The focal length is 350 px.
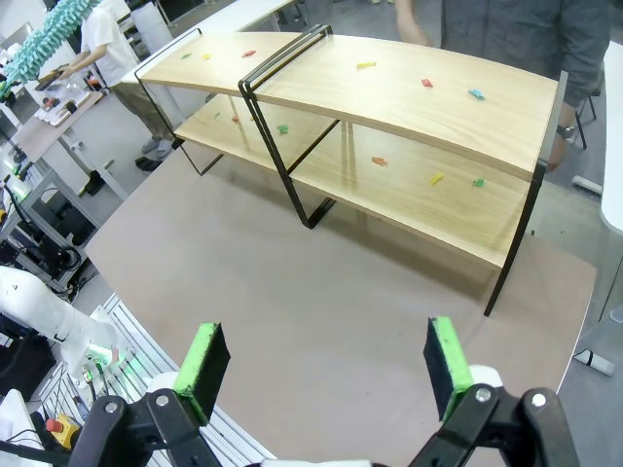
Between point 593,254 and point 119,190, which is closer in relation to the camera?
point 593,254

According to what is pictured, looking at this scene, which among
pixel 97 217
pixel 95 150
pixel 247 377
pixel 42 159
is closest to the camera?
pixel 247 377

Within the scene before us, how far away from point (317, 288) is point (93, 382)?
668 mm

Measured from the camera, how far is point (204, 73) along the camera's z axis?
57.8 centimetres

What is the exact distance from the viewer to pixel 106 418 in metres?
0.08

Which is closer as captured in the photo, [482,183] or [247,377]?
[482,183]

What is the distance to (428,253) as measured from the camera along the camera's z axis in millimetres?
645

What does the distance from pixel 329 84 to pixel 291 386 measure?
1.587 feet

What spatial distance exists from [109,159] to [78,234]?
3.780ft

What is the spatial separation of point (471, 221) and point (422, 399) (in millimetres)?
287

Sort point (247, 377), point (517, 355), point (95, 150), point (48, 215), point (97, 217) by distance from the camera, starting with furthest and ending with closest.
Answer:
point (95, 150), point (97, 217), point (48, 215), point (247, 377), point (517, 355)

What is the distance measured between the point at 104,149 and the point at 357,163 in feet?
11.24

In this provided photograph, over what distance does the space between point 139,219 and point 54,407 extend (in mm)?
666

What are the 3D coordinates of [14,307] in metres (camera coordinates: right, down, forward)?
(-0.662, 0.151, 0.567)

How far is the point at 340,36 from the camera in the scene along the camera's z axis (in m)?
0.53

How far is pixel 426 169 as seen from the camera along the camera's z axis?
1.827 feet

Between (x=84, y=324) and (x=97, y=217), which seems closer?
(x=84, y=324)

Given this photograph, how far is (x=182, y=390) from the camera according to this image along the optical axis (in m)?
0.10

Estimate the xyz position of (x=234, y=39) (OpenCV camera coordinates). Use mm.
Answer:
(-166, -423, 647)

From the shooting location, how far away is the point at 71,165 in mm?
3006

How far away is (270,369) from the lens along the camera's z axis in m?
0.60

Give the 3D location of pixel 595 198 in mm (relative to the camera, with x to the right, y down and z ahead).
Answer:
(1481, -215, 1413)

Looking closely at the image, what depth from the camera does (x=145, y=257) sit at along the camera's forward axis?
2.738ft
